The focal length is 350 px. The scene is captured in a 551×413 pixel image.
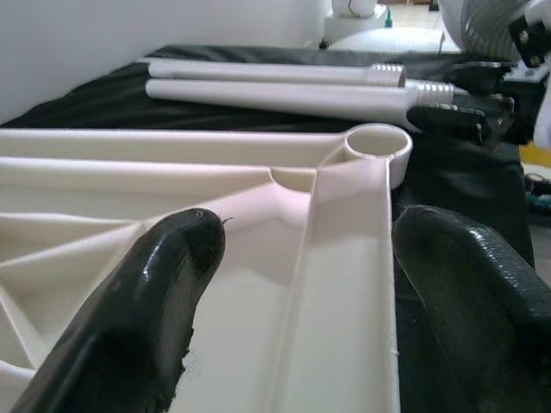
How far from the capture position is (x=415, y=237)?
0.294ft

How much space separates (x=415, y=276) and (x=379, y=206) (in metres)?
0.191

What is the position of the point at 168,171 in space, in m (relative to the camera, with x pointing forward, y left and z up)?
(0.326, 0.104, 0.033)

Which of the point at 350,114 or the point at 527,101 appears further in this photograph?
the point at 350,114

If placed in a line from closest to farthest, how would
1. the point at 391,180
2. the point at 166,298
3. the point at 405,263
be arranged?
the point at 166,298
the point at 405,263
the point at 391,180

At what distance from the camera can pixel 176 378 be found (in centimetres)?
7.0

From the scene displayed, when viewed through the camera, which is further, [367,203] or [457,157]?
[457,157]

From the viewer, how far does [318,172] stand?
0.981 feet

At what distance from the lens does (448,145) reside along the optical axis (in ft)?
1.255

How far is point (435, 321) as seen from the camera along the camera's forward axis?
83mm

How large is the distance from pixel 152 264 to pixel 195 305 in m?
0.022

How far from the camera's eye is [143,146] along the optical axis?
1.168ft

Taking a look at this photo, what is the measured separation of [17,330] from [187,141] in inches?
8.21

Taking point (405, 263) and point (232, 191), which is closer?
point (405, 263)

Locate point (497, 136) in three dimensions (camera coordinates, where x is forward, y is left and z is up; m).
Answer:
(0.318, -0.204, 0.066)

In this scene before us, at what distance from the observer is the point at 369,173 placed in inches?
11.71

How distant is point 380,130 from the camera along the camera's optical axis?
0.344 meters

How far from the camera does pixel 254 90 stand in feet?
1.550

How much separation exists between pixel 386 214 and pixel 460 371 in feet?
0.670

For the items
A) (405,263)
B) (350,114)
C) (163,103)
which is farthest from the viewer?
(163,103)

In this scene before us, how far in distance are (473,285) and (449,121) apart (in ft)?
1.026

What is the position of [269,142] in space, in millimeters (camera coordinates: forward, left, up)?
(343, 9, 64)

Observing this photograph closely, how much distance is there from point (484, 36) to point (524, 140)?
0.695 ft
